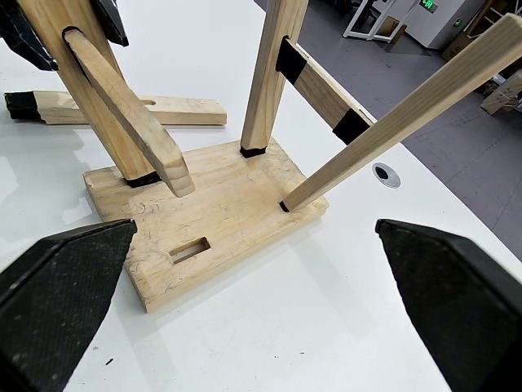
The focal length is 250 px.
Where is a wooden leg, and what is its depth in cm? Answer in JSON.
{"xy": [285, 14], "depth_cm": 19.3}
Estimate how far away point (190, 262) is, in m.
0.214
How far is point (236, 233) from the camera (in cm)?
24.2
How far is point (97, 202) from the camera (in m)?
0.216
